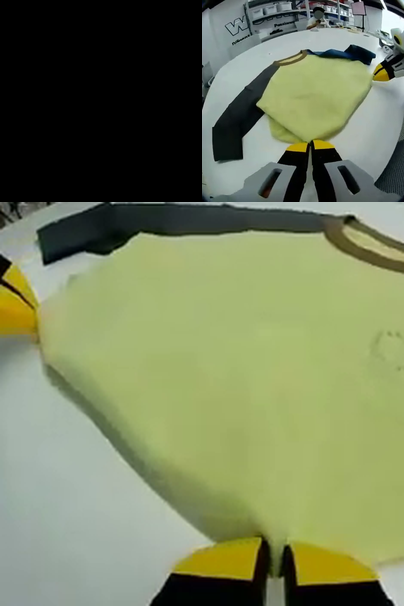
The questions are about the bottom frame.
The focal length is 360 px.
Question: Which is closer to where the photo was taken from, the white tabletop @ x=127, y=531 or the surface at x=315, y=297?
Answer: I'd say the white tabletop @ x=127, y=531.

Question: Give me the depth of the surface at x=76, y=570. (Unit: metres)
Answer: Roughly 0.140 metres.

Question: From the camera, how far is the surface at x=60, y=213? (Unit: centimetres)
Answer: Roughly 46.7 centimetres from the viewpoint.

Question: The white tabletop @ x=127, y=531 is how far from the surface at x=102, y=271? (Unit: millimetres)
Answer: Estimated: 209 millimetres.

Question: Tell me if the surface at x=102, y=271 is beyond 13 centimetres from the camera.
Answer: yep

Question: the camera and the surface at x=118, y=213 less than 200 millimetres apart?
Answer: nope

